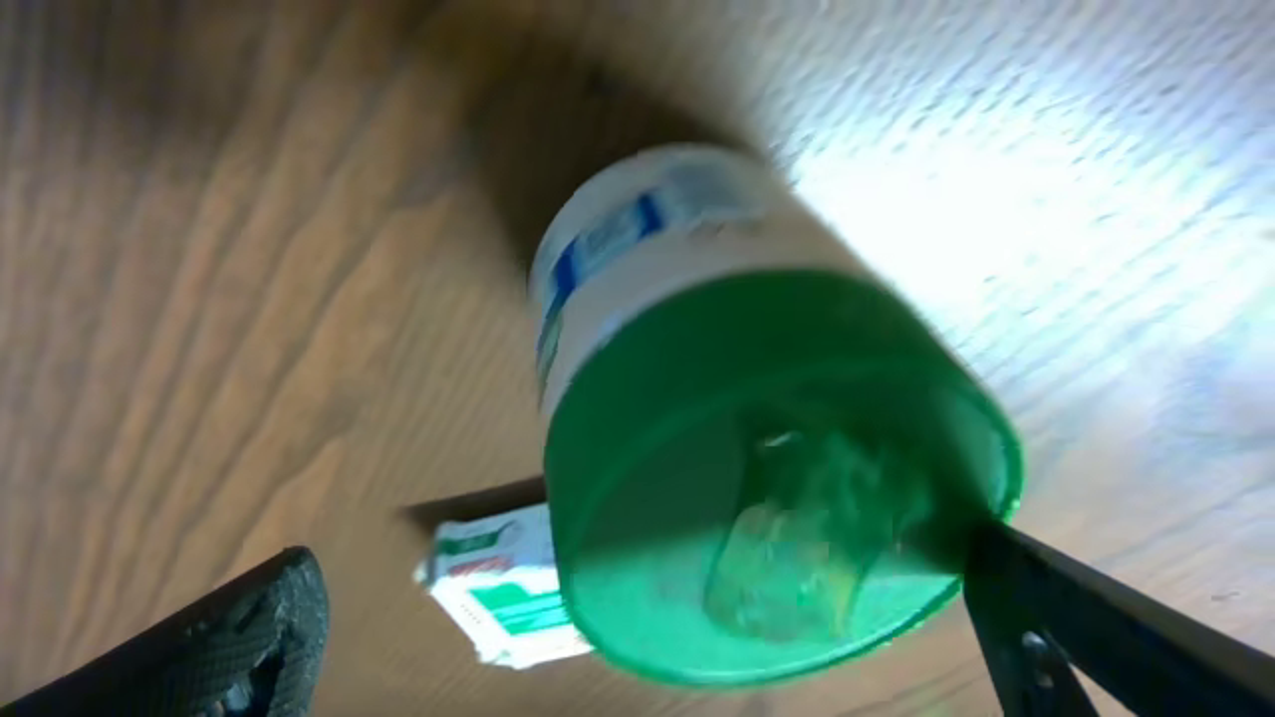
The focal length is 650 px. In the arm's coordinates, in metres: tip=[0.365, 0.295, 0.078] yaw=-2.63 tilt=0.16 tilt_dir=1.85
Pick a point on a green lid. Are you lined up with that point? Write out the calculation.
Green lid: at (777, 478)
Going straight down, the gripper lands at: (630, 593)
Error right in the image ~ 0.019 m
Error up in the image ~ 0.023 m
Image right, in the arm's axes = (cos(yaw), sin(yaw)) = (cos(-2.63), sin(-2.63)) = (-0.872, -0.490)
Image up, in the arm's axes = (-sin(yaw), cos(yaw)) = (0.490, -0.872)
Move = error right * image right + error up * image up = 0.019 * (-0.872, -0.490) + 0.023 * (0.490, -0.872) = (-0.005, -0.029) m
Goal = tip + move = (0.365, 0.295) + (-0.005, -0.029) = (0.360, 0.266) m
Length of the move = sqrt((-0.005)**2 + (-0.029)**2) = 0.029 m
Lined up (within 0.02 m)? 0.029 >= 0.02, so no
